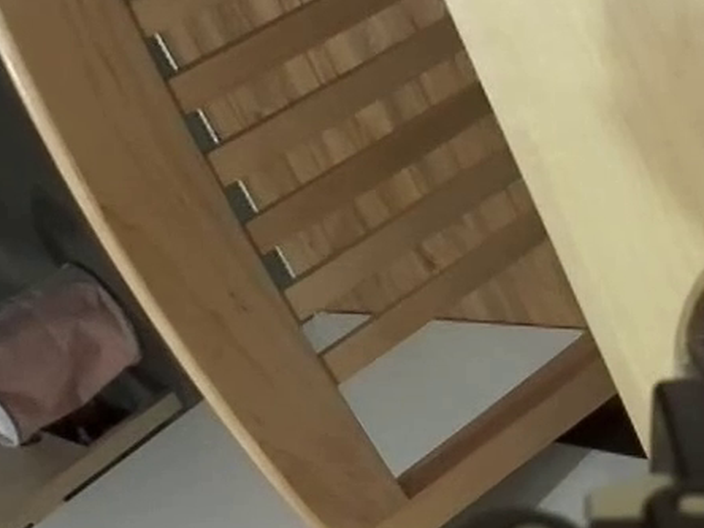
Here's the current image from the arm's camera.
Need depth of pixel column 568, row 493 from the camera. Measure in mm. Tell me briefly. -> The depth of pixel column 568, row 493 is 1799 millimetres.
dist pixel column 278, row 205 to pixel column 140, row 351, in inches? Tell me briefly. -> As the crow flies, pixel column 278, row 205 to pixel column 140, row 351 is 120.0 inches.
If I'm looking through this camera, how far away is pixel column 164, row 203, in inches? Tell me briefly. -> Pixel column 164, row 203 is at a depth of 26.0 inches.
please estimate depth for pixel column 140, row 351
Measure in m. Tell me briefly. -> The range from the camera to pixel column 140, row 351 is 3.665 metres.
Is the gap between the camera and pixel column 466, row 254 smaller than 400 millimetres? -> no
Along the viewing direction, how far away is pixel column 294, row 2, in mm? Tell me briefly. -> Pixel column 294, row 2 is at a depth of 683 millimetres.
